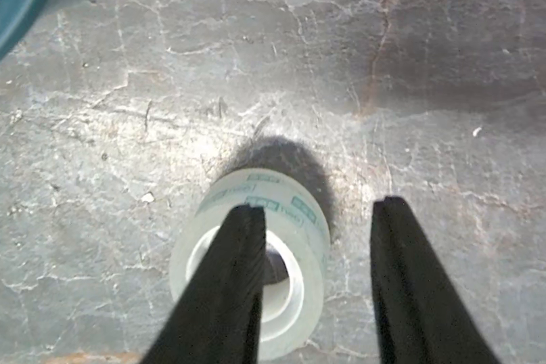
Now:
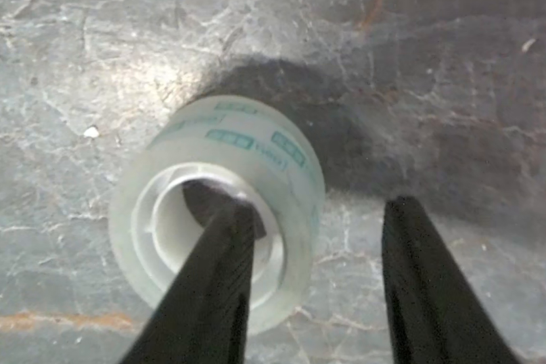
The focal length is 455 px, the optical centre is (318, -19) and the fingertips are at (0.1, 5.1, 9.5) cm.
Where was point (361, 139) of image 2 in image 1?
[358, 201]
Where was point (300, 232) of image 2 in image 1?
[314, 275]
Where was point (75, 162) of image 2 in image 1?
[132, 222]
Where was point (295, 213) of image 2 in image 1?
[311, 260]
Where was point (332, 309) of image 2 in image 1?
[336, 340]
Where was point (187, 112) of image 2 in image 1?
[226, 182]
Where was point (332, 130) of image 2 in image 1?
[336, 195]
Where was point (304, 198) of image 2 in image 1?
[316, 248]
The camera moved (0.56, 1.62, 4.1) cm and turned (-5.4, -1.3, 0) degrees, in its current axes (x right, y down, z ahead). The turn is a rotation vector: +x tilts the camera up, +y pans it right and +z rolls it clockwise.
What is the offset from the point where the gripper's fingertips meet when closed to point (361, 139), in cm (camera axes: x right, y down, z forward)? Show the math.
In image 1: (358, 201)
Lens distortion: small, but non-square pixels can throw off triangulation
Estimated depth ~ 10.7 cm
Right of the camera ~ 1.0 cm
Down from the camera ~ 3.5 cm
Offset = (right, down, depth) - fingertips = (1.0, 3.5, 10.7) - (0.1, 5.1, 9.5) = (0.9, -1.6, 1.2) cm
Would the fingertips close on that exact spot? no
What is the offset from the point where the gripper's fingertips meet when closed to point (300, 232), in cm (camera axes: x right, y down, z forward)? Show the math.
In image 1: (314, 275)
Lens distortion: small
Without the rotation = (314, 275) rotated by (5.4, 1.3, 0) degrees = (324, 218)
Parallax in x = 324 - 300 = 24 px
Pixels from centre = 324 - 318 = 6 px
Depth = (focal length * move right - pixels from centre * move ahead) / parallax = (455 * 0.56 - 6 * 4.1) / 24 = (254.8 - 24.6) / 24 = 230.2 / 24 = 9.6 cm
Right of the camera ~ -0.4 cm
Down from the camera ~ 4.9 cm
Offset = (right, down, depth) - fingertips = (-0.4, 4.9, 9.6) - (0.1, 5.1, 9.5) = (-0.5, -0.2, 0.1) cm
Would the fingertips close on that exact spot? yes
